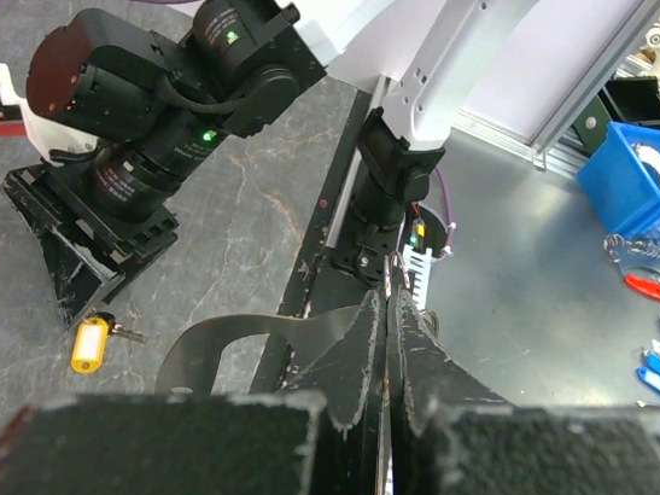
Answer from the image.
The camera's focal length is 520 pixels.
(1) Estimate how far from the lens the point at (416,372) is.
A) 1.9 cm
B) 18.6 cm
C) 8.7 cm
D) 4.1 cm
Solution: C
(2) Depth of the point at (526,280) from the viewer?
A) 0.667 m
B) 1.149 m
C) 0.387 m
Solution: A
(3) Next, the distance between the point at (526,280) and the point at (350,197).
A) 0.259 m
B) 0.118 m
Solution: A
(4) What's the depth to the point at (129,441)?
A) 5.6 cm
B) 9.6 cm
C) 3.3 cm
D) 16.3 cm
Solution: C
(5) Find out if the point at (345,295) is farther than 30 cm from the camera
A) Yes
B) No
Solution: A
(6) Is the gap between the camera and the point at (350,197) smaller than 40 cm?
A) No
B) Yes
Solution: A
